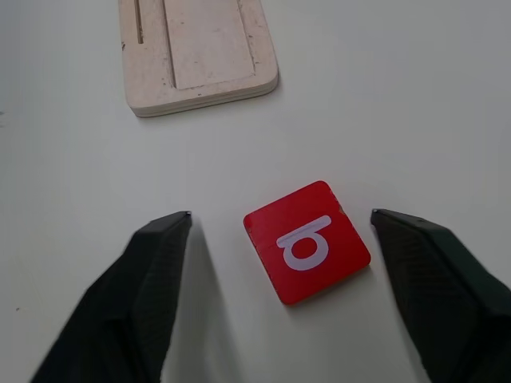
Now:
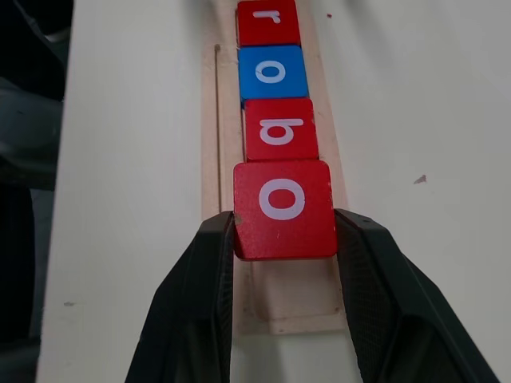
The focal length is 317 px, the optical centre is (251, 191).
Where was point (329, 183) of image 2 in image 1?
moved
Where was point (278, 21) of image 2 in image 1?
out of view
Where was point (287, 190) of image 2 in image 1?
moved
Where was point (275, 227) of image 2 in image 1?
moved
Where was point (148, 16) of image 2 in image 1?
out of view
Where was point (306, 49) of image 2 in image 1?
out of view
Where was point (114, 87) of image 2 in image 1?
out of view
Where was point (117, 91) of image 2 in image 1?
out of view
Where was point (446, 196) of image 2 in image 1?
out of view
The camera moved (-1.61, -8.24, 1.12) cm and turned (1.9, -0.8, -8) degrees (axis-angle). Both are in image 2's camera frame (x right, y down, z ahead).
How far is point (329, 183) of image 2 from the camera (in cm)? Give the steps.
Match in image 1: it moved, so can't triangulate
Estimated depth ≈ 10.0 cm
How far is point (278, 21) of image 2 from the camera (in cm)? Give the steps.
Match in image 1: out of view, so can't triangulate
Estimated depth ≈ 14.6 cm
